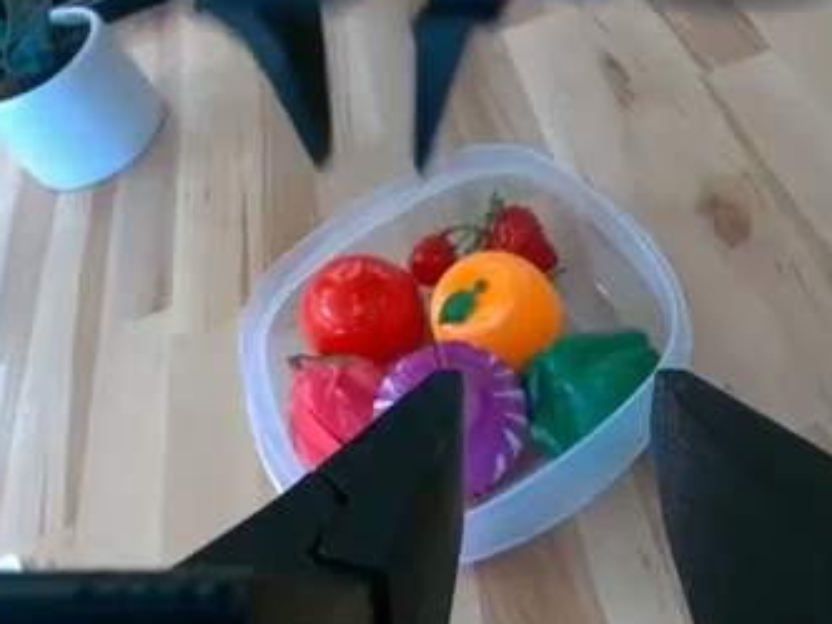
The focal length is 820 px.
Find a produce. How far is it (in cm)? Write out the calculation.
Pixel: (454, 327)
Edges: (439, 282), (563, 330)
Apparent size = sqrt((563 - 439)^2 + (330 - 282)^2) = 133 px
Physical size ≈ 5.3 cm
Distance from the camera = focal length * physical size / apparent size = 820 * 5.3 / 133 = 32.7 cm
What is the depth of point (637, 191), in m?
0.400
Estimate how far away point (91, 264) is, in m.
0.479
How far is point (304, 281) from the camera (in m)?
0.398
